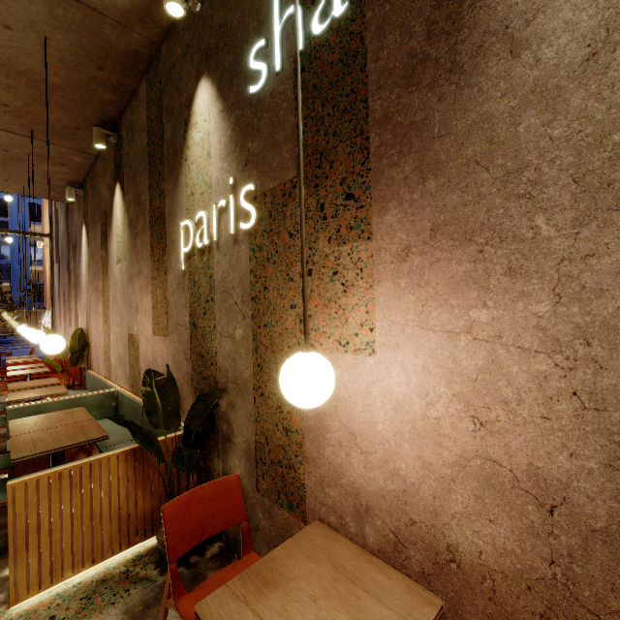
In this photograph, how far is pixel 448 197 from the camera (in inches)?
46.3

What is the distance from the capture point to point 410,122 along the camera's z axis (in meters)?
1.28

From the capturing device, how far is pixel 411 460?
1.30 metres

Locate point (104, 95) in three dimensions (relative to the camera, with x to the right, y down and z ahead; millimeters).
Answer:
(-2577, -2686, 3881)

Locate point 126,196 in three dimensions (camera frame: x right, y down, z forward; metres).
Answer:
(-2.49, -1.54, 4.20)

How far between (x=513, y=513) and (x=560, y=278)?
0.79 m

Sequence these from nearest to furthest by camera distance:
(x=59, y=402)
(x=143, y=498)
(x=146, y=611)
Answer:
(x=146, y=611)
(x=143, y=498)
(x=59, y=402)

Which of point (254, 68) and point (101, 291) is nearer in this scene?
point (254, 68)

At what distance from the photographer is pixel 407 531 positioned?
132cm

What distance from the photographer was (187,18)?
2.76m

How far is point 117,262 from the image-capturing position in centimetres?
457

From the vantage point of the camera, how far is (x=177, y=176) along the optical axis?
2.97 meters

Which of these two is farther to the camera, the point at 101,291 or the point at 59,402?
the point at 101,291

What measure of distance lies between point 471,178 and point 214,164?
2.01m

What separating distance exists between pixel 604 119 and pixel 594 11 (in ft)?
1.03

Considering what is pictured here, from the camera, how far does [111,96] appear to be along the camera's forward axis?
3902 millimetres

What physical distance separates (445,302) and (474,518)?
0.79m

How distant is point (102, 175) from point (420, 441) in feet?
20.4

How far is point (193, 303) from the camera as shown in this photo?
2771 mm

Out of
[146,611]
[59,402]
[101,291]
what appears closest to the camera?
[146,611]

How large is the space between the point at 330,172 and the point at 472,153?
2.26 ft

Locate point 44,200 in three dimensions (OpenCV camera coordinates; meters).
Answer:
(-10.58, -4.38, 12.34)

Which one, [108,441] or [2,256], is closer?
[108,441]
